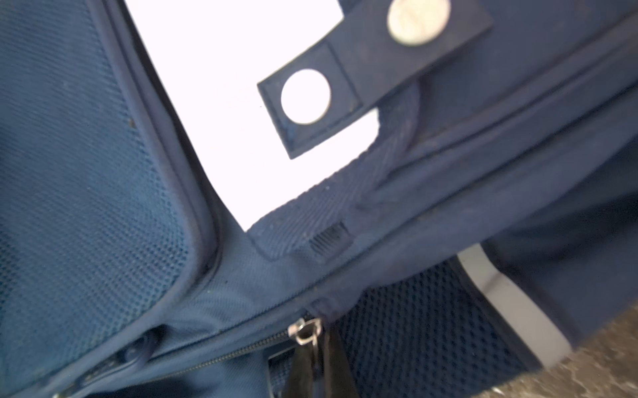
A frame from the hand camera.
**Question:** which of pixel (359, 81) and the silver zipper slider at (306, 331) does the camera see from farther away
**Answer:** silver zipper slider at (306, 331)

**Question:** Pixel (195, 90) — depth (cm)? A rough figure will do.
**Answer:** 8

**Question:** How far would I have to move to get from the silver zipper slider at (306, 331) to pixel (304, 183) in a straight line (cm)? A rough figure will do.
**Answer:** 5

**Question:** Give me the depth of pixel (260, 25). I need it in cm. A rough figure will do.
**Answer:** 7

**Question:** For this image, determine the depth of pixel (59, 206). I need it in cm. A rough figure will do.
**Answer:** 8

